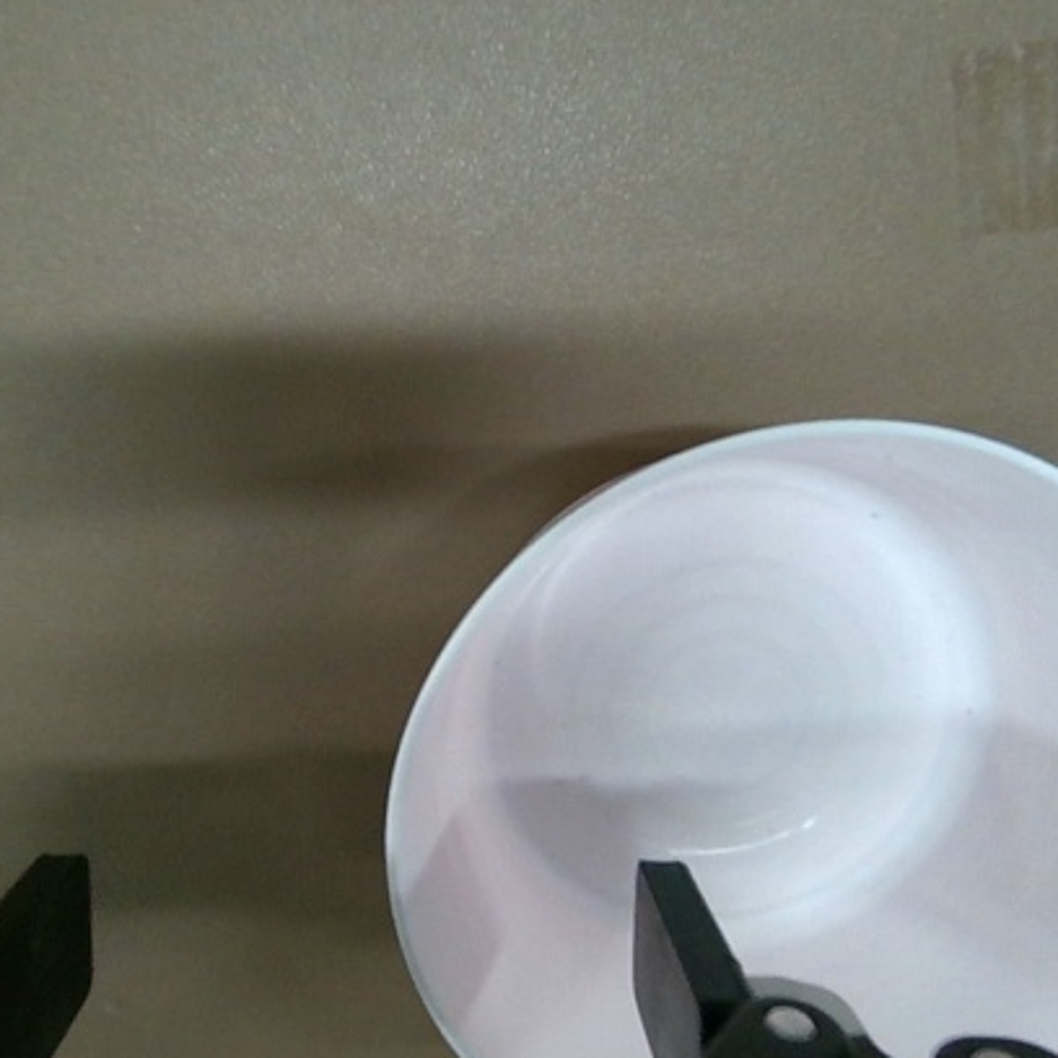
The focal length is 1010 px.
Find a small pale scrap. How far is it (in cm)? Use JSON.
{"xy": [1022, 92], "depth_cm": 15.9}
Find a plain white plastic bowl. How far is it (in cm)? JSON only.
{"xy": [872, 670], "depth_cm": 17.9}
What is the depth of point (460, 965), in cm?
15.2
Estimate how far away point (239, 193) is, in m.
0.16
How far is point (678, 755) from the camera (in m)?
0.18
